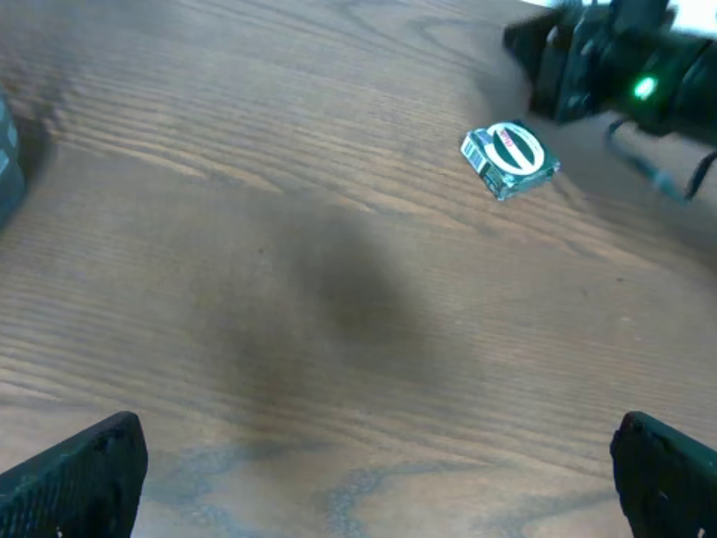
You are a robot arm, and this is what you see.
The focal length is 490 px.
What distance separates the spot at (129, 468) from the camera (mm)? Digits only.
95
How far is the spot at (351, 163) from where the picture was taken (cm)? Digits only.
41
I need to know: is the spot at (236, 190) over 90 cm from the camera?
No
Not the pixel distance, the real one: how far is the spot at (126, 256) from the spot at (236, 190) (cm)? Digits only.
9
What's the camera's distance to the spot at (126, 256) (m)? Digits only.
0.34
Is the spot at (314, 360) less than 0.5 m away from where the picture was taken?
Yes
